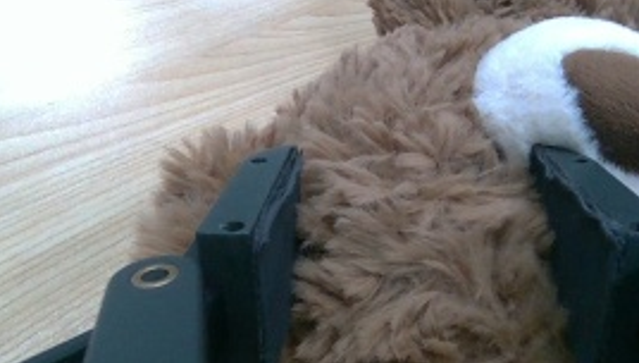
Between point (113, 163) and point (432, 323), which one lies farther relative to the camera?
point (113, 163)

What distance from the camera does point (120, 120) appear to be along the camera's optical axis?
0.208m

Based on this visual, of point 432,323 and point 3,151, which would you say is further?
point 3,151

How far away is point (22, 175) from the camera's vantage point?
0.187m

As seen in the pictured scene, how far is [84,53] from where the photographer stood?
0.230 metres

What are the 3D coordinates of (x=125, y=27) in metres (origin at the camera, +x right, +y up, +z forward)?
(-0.085, 0.068, 0.244)

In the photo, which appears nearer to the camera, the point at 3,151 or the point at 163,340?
the point at 163,340

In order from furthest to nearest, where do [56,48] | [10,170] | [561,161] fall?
[56,48] → [10,170] → [561,161]

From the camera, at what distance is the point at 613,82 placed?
9.3 cm

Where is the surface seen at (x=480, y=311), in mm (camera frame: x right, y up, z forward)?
(27, -22, 84)

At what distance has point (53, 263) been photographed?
0.550 ft

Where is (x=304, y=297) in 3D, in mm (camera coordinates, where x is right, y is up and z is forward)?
(-3, -21, 94)

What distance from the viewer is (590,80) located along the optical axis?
0.310ft

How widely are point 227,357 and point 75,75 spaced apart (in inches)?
6.91

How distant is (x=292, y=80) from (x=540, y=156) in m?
0.159

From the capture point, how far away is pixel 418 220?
93 millimetres

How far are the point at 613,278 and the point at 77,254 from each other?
0.155m

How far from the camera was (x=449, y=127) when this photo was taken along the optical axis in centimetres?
10.2

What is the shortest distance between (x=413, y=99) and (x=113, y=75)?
0.508ft

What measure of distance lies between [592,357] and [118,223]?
5.95 inches

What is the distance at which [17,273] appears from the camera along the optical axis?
16.5cm

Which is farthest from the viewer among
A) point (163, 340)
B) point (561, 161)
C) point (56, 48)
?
point (56, 48)
